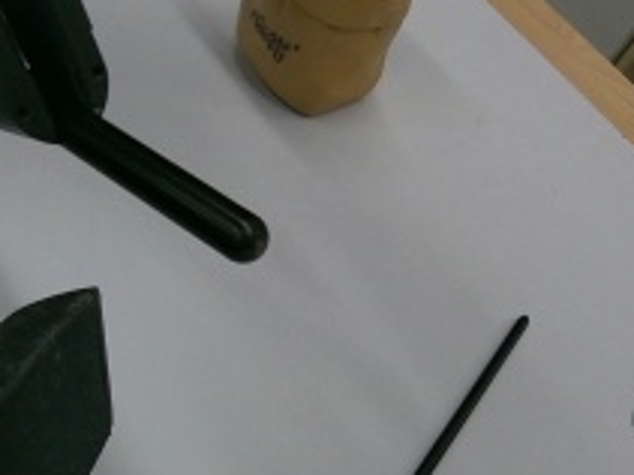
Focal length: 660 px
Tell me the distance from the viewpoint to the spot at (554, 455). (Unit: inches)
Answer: 10.9 inches
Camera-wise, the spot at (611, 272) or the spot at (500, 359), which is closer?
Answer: the spot at (500, 359)
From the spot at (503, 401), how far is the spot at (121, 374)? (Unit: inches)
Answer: 6.5 inches
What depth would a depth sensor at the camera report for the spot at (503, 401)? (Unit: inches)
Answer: 11.3 inches
